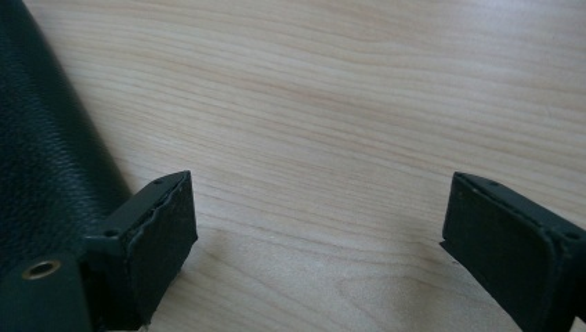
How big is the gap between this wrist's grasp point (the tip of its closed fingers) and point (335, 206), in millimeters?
12

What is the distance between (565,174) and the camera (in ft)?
0.396

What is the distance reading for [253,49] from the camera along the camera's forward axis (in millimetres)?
159

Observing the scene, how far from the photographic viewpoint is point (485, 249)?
0.072m

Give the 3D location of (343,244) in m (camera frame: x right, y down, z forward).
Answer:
(0.018, 0.028, 0.107)

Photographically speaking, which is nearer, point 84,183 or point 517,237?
point 517,237

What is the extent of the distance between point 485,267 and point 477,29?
14.9 cm

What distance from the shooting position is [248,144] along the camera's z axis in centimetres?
12.8

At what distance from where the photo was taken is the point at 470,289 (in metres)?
0.099

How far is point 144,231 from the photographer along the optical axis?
62 mm

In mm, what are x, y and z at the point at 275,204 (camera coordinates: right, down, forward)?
(-6, 15, 114)

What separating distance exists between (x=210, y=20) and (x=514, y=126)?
0.165 metres

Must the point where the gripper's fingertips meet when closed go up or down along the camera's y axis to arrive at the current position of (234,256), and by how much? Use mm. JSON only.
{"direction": "down", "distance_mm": 25}

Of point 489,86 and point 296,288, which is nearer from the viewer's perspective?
point 296,288

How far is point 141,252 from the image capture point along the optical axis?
0.199 ft

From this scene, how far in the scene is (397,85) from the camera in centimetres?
14.6

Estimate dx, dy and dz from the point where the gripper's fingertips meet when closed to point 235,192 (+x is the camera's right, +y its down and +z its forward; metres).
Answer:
(-0.031, 0.004, 0.004)

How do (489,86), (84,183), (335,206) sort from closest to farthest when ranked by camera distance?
(84,183)
(335,206)
(489,86)

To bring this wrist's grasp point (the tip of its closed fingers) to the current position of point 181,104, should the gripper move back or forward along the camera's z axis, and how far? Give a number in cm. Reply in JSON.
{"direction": "forward", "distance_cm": 2.7}

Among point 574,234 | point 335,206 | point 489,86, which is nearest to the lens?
point 574,234

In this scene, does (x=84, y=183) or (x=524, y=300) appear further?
(x=84, y=183)

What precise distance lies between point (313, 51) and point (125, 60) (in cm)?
9.8

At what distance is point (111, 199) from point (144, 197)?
2.5 cm

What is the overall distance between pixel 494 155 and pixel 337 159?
0.216 ft

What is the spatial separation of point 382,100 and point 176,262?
0.111m

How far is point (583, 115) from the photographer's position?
5.35 inches

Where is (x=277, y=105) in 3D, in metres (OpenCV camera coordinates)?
(-0.007, -0.028, 0.139)
